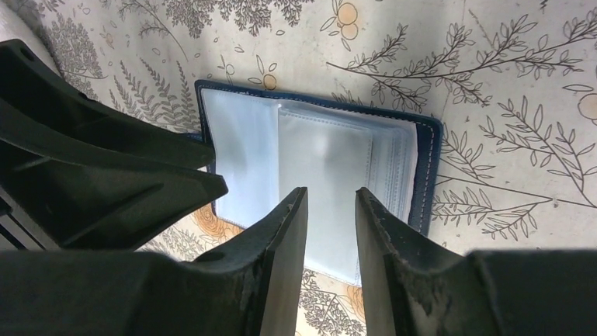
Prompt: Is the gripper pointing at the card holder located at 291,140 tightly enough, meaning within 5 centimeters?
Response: Yes

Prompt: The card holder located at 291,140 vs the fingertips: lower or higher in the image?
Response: Higher

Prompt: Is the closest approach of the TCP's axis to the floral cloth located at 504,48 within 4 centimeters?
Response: No

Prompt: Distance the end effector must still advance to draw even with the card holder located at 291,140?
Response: About 4.4 centimeters

